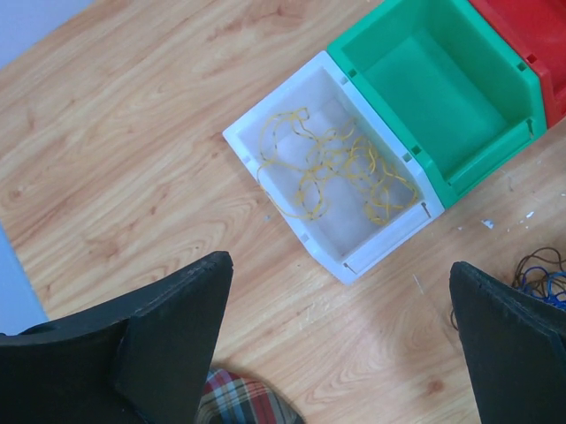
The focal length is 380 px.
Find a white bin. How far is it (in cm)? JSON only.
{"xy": [325, 96], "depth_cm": 39.6}
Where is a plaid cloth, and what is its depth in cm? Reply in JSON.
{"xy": [239, 401], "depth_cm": 37.9}
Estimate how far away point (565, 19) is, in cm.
38.8
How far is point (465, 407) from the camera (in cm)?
38.0
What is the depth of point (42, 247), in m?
0.452
